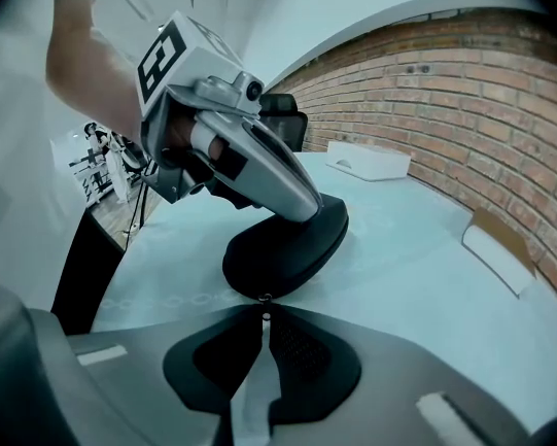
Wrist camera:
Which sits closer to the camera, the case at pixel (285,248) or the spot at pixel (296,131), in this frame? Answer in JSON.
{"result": "case at pixel (285,248)"}

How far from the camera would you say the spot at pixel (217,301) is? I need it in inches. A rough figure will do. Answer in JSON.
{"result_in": 5}

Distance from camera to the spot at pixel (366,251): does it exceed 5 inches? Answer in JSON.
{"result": true}

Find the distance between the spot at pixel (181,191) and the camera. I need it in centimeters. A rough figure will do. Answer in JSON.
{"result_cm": 12}

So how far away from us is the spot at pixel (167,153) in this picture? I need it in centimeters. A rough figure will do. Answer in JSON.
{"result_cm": 11}

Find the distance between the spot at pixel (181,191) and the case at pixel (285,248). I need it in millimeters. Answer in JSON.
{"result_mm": 105}

